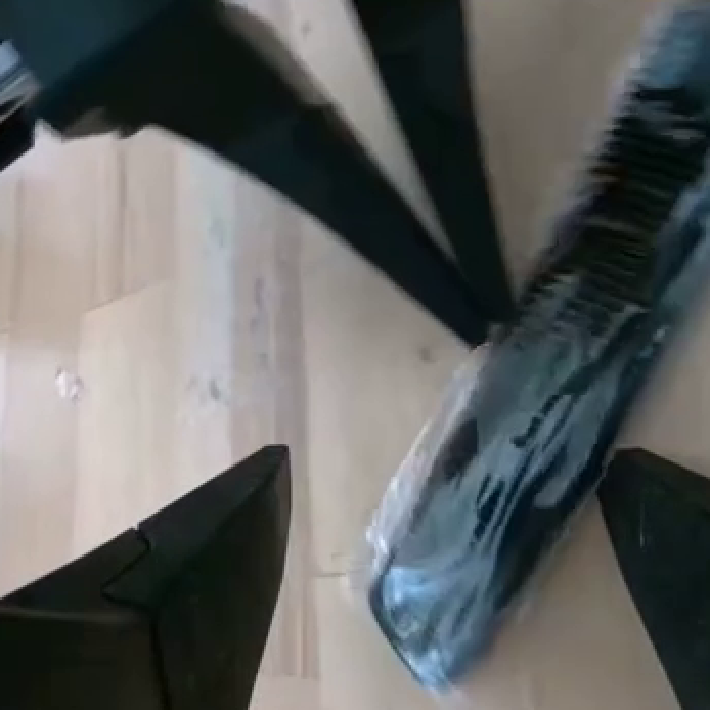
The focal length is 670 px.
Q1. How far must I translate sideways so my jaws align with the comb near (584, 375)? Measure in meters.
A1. 0.021 m right, roughly.

